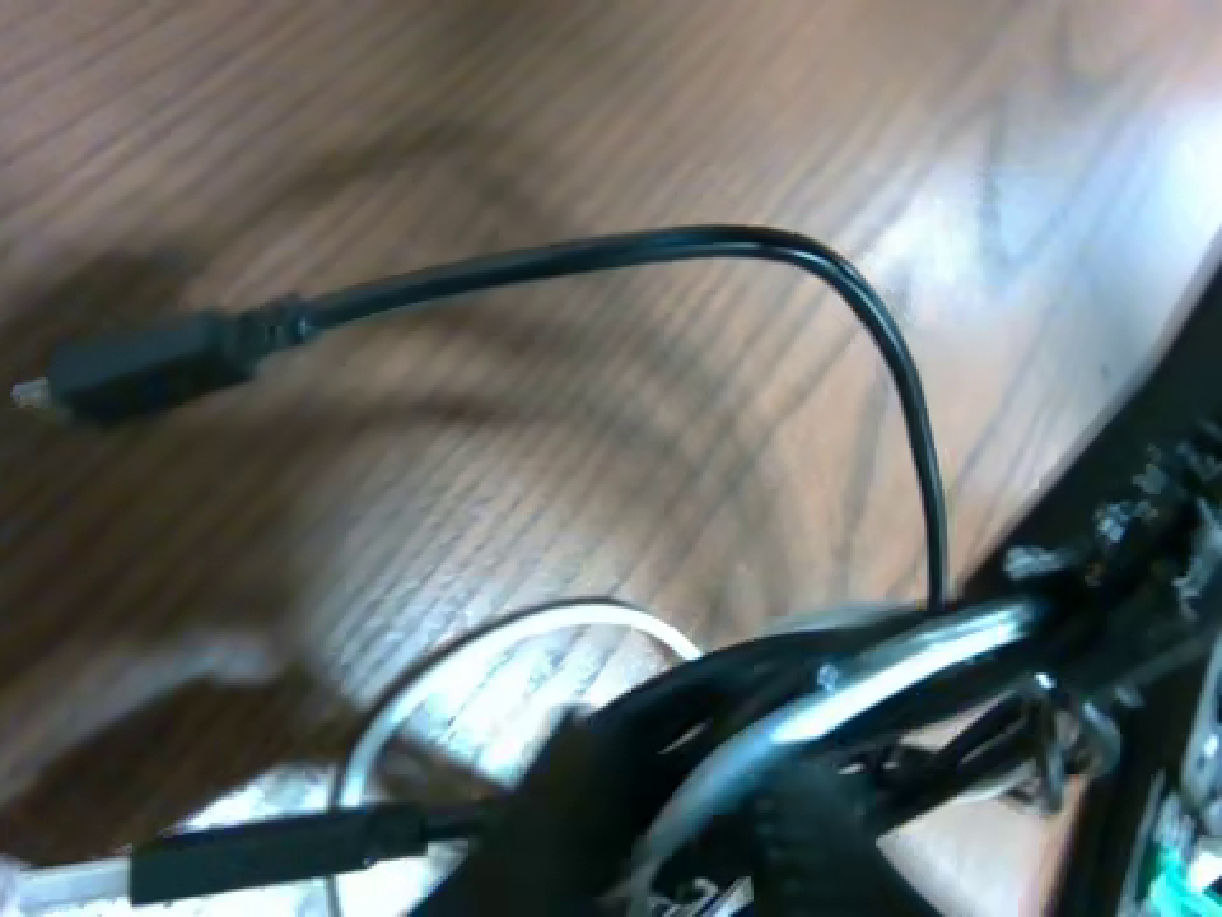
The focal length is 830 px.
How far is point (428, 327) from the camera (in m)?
0.143
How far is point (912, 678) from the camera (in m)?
0.082
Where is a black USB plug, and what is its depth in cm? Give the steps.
Position in the image: (131, 373)
Endpoints: (153, 326), (172, 405)
Span in pixels = sqrt((172 - 153)**2 + (405 - 326)**2) = 81 px
True span ~ 1.1 cm
Distance from the camera = focal length * true span / span in pixels = 830 * 1.1 / 81 = 11.3 cm
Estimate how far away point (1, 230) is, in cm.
10.5
